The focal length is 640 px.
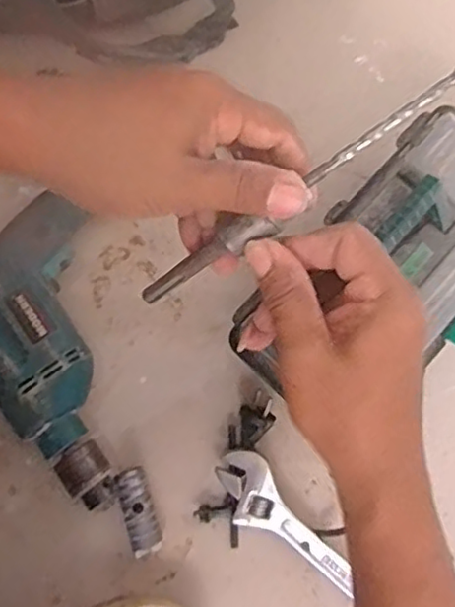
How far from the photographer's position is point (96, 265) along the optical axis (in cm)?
63.9

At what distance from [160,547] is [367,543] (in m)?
0.36

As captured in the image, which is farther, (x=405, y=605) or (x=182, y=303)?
(x=182, y=303)

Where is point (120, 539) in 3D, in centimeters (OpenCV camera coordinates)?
(-9.7, 21.3, 61.6)

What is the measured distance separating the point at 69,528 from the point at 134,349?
0.17 metres

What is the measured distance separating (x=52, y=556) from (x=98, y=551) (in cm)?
4.1

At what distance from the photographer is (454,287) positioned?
20.88 inches

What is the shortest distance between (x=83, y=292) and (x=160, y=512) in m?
0.22

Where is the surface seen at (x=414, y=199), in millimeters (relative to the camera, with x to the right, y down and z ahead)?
(148, -83, 499)

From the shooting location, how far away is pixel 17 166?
26.7cm

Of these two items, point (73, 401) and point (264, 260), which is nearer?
point (264, 260)

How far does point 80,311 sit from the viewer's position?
641mm

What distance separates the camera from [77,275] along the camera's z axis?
63.9 cm

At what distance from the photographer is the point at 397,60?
2.222 ft

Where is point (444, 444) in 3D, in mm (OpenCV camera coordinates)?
(210, 135, 630)

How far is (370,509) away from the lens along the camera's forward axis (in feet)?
0.94

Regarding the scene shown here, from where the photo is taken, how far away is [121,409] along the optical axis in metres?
0.63

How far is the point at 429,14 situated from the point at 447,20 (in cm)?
2.1

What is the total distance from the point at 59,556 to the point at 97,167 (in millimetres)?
457

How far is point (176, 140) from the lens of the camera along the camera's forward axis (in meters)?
0.26

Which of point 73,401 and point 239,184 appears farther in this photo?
point 73,401
